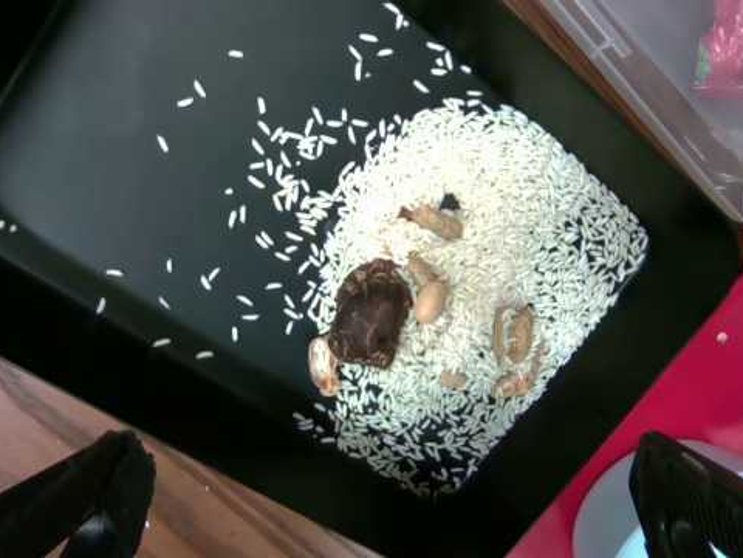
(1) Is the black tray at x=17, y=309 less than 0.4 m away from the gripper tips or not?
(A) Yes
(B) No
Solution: (A)
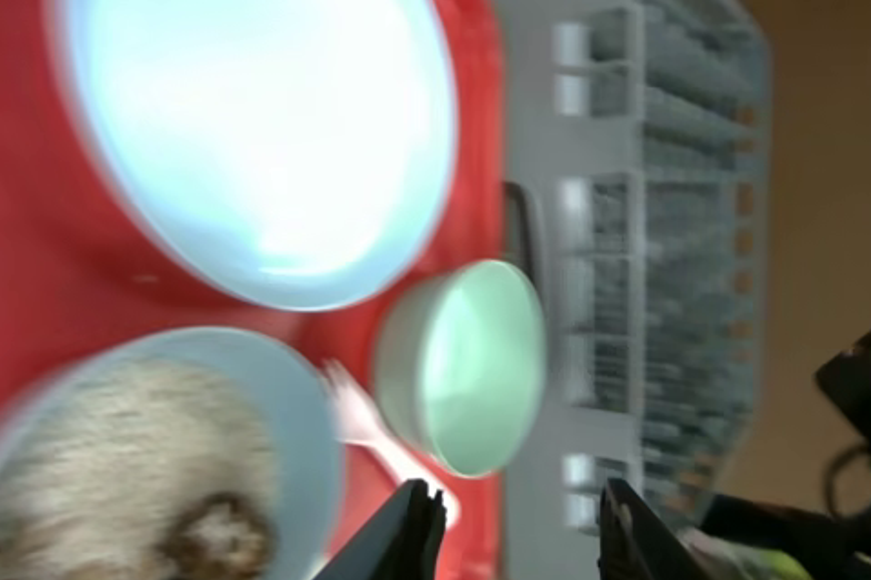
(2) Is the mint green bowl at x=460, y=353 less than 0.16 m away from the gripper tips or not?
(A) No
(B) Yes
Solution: (A)
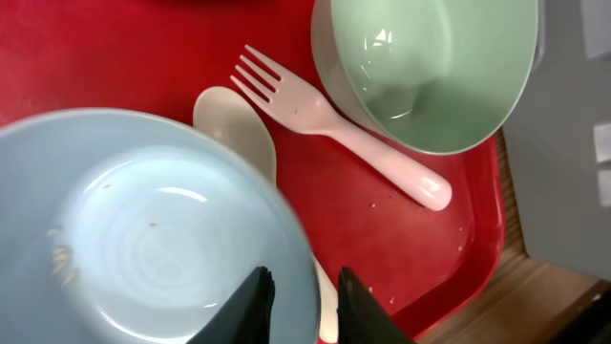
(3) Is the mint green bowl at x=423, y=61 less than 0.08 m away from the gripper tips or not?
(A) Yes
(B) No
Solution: (B)
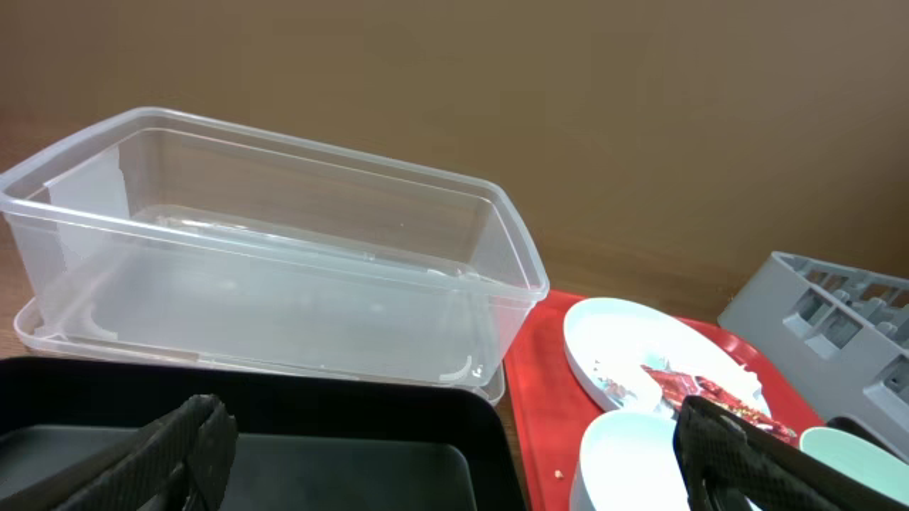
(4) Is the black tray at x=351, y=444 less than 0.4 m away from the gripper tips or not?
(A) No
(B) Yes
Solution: (B)
